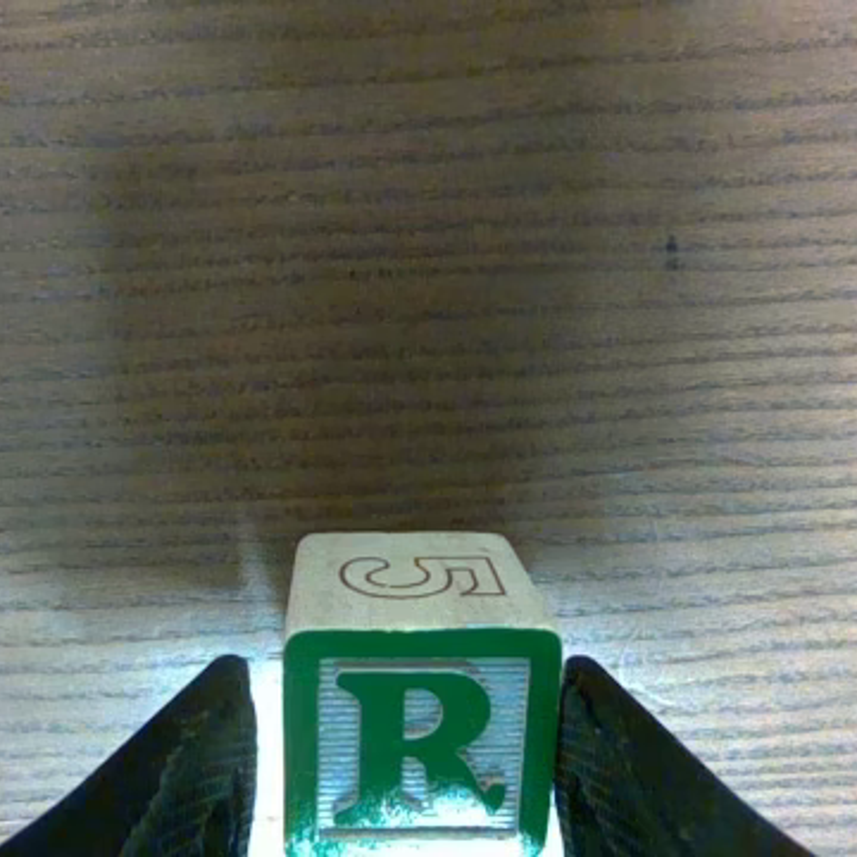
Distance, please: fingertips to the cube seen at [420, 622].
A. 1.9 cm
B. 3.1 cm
A.

